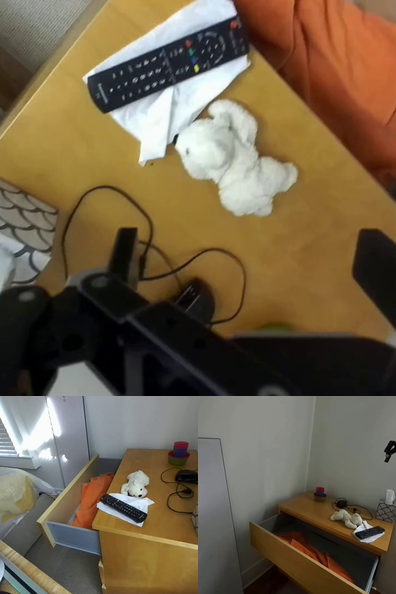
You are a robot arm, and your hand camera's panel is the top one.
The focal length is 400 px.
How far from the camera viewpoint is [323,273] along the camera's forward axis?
741 mm

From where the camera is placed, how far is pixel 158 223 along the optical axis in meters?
0.616

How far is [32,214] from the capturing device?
1.660 ft

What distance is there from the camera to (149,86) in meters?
0.507

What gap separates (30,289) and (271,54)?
70.8 centimetres

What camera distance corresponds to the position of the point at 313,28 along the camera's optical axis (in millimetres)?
740

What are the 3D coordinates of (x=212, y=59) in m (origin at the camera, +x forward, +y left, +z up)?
(0.514, -0.018, 0.175)

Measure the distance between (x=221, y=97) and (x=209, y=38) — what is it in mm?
83

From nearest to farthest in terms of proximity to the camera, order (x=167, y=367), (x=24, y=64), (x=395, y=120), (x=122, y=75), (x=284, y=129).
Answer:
(x=167, y=367) < (x=122, y=75) < (x=284, y=129) < (x=395, y=120) < (x=24, y=64)

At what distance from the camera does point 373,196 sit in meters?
0.695

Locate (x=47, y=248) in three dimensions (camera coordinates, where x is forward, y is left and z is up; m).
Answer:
(0.466, 0.178, -0.060)

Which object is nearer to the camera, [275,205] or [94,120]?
[94,120]

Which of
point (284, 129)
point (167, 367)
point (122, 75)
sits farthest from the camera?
point (284, 129)

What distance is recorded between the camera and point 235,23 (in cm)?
50.6

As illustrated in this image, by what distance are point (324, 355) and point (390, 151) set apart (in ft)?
2.718

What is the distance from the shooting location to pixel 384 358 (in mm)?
92

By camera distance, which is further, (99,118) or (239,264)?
(239,264)

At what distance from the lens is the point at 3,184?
0.525 metres

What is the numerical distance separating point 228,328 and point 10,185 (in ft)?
1.482

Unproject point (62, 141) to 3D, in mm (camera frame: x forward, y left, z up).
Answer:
(530, 183, 75)

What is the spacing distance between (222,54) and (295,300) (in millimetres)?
460

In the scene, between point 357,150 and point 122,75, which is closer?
point 122,75

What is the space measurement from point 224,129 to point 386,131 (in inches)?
17.37
